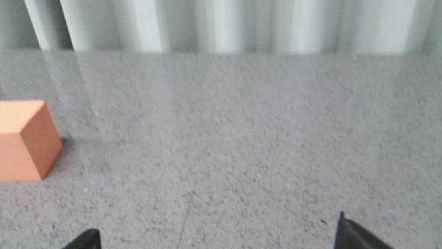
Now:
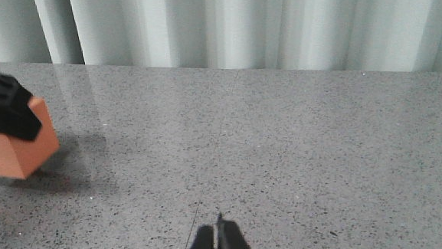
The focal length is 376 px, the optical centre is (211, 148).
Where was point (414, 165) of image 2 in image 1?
[402, 151]
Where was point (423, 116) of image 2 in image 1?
[412, 101]
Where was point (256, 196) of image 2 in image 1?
[248, 185]
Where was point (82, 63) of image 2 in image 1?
[71, 49]
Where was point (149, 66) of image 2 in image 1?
[140, 52]
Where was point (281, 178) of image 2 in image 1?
[273, 166]
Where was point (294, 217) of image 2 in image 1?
[285, 205]
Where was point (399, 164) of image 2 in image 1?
[388, 150]
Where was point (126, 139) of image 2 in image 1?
[118, 128]
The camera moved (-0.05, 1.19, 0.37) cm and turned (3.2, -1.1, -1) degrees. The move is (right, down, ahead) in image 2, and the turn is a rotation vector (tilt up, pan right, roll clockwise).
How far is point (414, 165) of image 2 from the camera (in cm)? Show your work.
Same point in image 1: (402, 151)
Lens distortion: small
Without the rotation = (402, 151) rotated by (-3.2, 1.1, 1) degrees = (411, 176)
Parallax in y = 176 - 165 = 11 px
Pixels from centre = 176 - 148 = 28 px
Depth = (focal length * move down - pixels from centre * move ahead) / parallax = (376 * 1.19 - 28 * 0.37) / 11 = (447.44 - 10.36) / 11 = 437.08 / 11 = 39.7 cm
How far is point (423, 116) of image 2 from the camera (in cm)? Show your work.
Same point in image 1: (412, 101)
Lens distortion: small
Without the rotation = (412, 101) rotated by (-3.2, 1.1, 1) degrees = (421, 125)
Parallax in y = 125 - 116 = 9 px, too small to triangulate
Estimated depth: about 48.2 cm
